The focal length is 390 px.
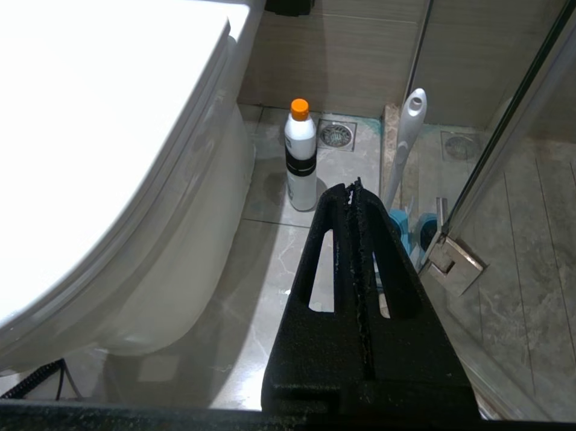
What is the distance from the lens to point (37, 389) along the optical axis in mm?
723

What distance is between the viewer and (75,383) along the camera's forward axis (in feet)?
2.393

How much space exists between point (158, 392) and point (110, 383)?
0.093 meters

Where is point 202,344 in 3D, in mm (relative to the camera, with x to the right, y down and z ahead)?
(-162, 247, 750)

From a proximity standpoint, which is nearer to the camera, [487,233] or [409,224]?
[487,233]

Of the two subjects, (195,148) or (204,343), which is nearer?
(195,148)

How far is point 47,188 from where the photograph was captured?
15.28 inches

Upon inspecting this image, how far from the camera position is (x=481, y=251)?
1.395ft

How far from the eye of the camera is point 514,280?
0.428 metres

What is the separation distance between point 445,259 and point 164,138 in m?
0.362

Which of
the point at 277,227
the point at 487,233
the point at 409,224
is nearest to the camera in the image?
the point at 487,233

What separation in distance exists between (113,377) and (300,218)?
48.0 centimetres

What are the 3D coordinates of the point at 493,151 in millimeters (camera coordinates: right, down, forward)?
(186, -58, 343)

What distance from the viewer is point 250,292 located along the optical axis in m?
0.796

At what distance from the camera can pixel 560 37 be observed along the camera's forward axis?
0.254 meters

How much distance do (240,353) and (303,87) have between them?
0.664 meters

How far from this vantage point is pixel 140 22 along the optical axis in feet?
1.818

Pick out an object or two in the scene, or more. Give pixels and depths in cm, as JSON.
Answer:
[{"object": "cleaner", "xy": [301, 156], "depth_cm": 74.9}, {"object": "metal hinge", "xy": [456, 265], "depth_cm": 46.5}]
